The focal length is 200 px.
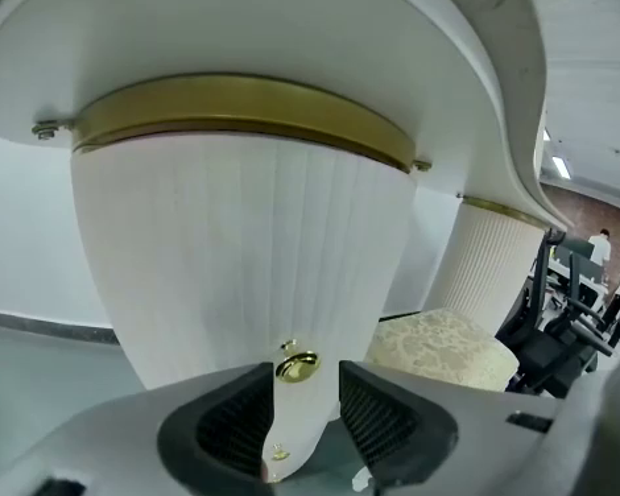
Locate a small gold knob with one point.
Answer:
(296, 363)

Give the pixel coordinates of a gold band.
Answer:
(239,110)

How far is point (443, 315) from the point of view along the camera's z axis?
444mm

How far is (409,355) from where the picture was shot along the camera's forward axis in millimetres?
318

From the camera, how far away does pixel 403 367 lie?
294 millimetres

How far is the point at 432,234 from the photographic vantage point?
61.6 centimetres

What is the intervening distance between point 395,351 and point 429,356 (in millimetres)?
70

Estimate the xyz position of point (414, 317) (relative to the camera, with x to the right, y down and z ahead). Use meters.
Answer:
(0.256, 0.165, 0.434)

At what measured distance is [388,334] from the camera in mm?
376

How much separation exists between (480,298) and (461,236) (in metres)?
0.199

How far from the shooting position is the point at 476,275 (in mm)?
473

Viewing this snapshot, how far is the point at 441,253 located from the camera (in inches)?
25.77

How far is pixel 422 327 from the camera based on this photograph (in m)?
0.395

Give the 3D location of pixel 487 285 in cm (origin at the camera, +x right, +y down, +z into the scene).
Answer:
(50.7, 9.7, 45.3)
